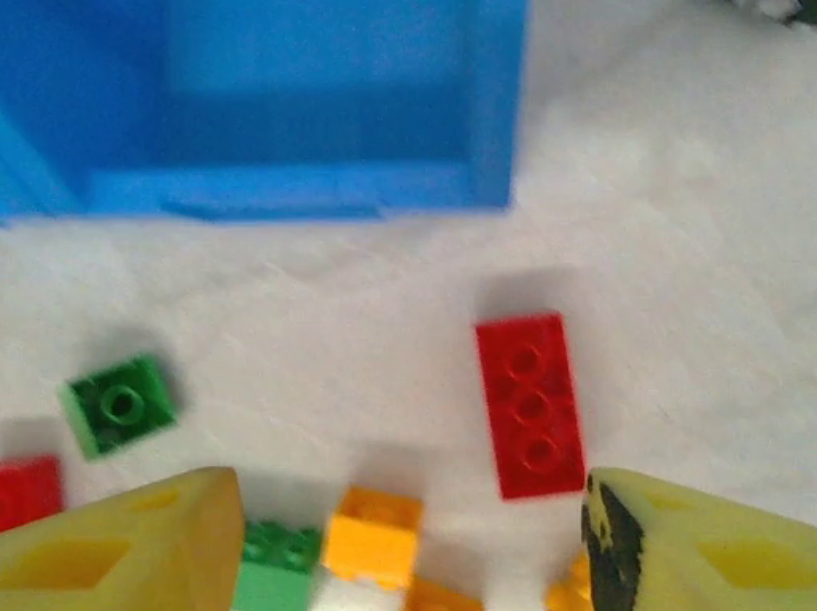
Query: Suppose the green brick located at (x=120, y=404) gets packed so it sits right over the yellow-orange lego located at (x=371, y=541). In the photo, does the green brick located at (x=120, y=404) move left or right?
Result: Right.
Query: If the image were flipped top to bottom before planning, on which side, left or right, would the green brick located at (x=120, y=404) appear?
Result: Left.
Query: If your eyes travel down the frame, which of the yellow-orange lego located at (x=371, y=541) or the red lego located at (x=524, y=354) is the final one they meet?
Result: The yellow-orange lego.
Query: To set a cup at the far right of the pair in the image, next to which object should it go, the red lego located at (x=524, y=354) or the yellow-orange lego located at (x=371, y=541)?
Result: The red lego.
